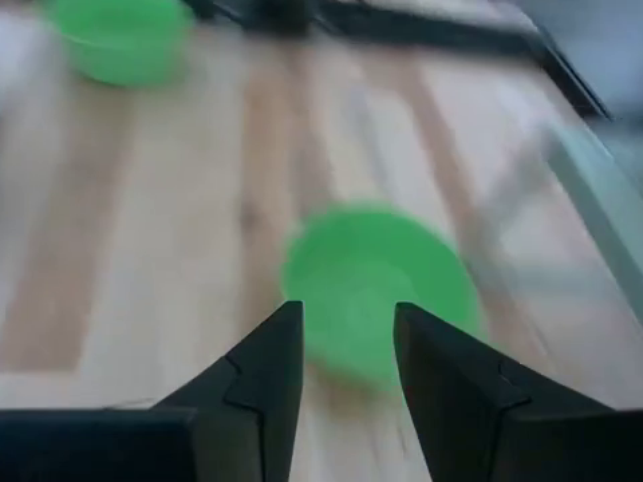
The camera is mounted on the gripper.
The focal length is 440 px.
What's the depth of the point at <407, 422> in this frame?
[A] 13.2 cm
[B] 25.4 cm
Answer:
B
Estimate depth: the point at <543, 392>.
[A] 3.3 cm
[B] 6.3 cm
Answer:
B
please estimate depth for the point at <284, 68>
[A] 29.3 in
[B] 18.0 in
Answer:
B
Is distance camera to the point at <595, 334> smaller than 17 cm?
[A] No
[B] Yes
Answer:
A
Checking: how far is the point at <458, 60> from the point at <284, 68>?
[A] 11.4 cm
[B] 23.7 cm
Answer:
B
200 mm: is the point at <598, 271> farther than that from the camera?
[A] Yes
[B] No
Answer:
A
